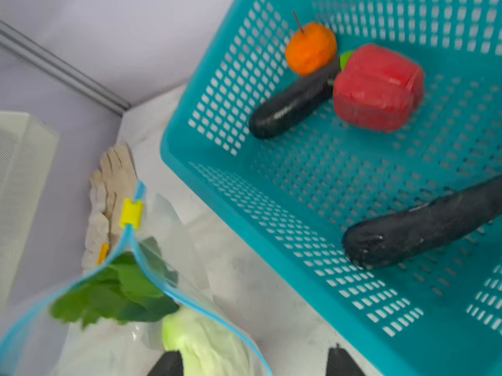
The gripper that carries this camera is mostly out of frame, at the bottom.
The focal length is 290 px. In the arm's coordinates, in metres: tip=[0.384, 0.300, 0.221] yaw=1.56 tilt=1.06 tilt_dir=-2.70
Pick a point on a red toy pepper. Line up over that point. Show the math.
Red toy pepper: pixel (379, 89)
Spot straight below the gripper: (392, 349)
Offset right in the picture ≈ 0.043 m (measured parallel to the ground, though from here the point appears left of the landing spot)
Offset up in the picture ≈ 0.190 m
Picture right, in the arm's axes = (cos(yaw), sin(yaw)) = (cos(1.56), sin(1.56)) = (0.011, 1.000)
Picture up, in the arm's axes = (-sin(yaw), cos(yaw)) = (-1.000, 0.011)
Move = offset right · picture right + offset up · picture up = 0.043 · (0.011, 1.000) + 0.190 · (-1.000, 0.011) = (-0.190, 0.045) m
Goal = tip + move = (0.384, 0.300) + (-0.190, 0.045) = (0.194, 0.345) m
Length of the move = √((-0.190)² + 0.045²) = 0.195 m
Lined up before moving (within 0.02 m)? 0.195 ≥ 0.02, so no
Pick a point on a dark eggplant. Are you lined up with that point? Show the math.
Dark eggplant: pixel (384, 239)
Spot straight below the gripper: (392, 349)
Offset right in the picture ≈ 0.019 m (measured parallel to the ground, though from here the point appears left of the landing spot)
Offset up in the picture ≈ 0.074 m
Picture right, in the arm's axes = (cos(yaw), sin(yaw)) = (cos(1.56), sin(1.56)) = (0.011, 1.000)
Picture up, in the arm's axes = (-sin(yaw), cos(yaw)) = (-1.000, 0.011)
Move = offset right · picture right + offset up · picture up = 0.019 · (0.011, 1.000) + 0.074 · (-1.000, 0.011) = (-0.074, 0.020) m
Goal = tip + move = (0.384, 0.300) + (-0.074, 0.020) = (0.310, 0.320) m
Length of the move = √((-0.074)² + 0.020²) = 0.077 m
Lined up (within 0.02 m)? 0.077 ≥ 0.02, so no
